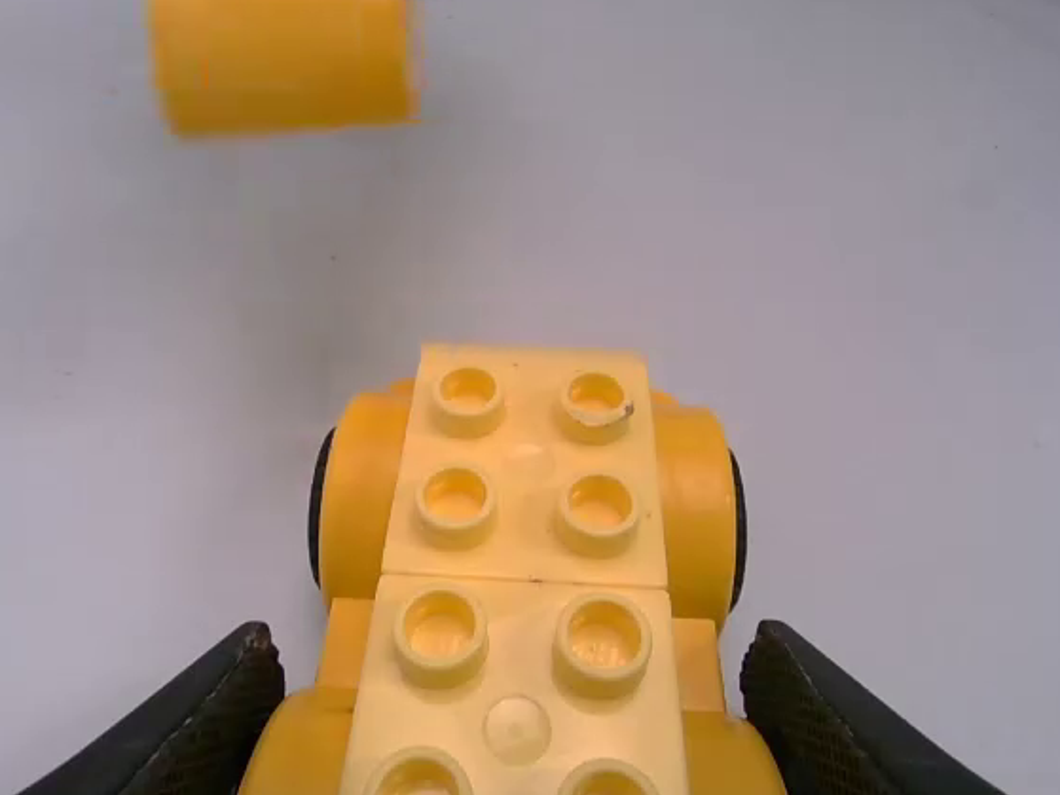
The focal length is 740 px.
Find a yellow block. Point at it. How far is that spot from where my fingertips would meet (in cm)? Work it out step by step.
Where the fingertips would meet: pixel (501, 668), depth ≈ 9.5 cm
Yellow block: pixel (281, 33), depth ≈ 9.4 cm
Ahead = object depth − fingertip depth = 9.4 − 9.5 = -0.1 cm
Right of the fingertips ≈ -2.8 cm
Down from the fingertips ≈ -8.1 cm
Total distance = √(ahead² + right² + down²) = √((-0.1)² + (-2.8)² + (-8.1)²) = 8.6 cm
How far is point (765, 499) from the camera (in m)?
0.135
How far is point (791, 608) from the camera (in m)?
0.120
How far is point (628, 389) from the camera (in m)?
0.096
